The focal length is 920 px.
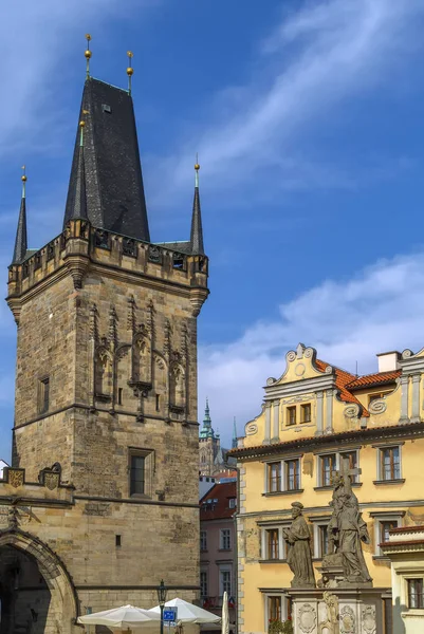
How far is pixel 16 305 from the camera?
3653 centimetres

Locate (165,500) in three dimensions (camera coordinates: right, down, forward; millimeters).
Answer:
(-1672, 6592, 33094)

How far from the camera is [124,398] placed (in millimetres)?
32875

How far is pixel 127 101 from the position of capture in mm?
38844

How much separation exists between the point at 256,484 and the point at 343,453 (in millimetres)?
3898

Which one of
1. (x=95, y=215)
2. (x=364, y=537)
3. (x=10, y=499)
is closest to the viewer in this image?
(x=364, y=537)

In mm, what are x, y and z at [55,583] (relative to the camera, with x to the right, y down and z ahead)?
(-5007, 8543, 29469)

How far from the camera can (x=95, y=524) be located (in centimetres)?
3080

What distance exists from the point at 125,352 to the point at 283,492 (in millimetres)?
7874

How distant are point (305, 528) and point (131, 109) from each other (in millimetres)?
24453

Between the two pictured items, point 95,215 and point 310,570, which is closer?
point 310,570

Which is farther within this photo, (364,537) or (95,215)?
(95,215)

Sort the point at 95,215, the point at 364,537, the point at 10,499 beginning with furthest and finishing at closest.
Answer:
the point at 95,215, the point at 10,499, the point at 364,537

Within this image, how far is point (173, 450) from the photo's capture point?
33.9 meters

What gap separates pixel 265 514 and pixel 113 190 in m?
14.0

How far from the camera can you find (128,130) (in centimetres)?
3828

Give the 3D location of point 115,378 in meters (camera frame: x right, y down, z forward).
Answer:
(-3.42, 2.20, 32.69)

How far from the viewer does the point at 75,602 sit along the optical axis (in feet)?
96.8

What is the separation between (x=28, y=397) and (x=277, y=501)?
10704 mm

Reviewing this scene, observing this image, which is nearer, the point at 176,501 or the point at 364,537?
the point at 364,537

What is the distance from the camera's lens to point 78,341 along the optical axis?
32062 millimetres

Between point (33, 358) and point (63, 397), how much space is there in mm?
3527

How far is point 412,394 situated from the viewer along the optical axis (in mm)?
27172
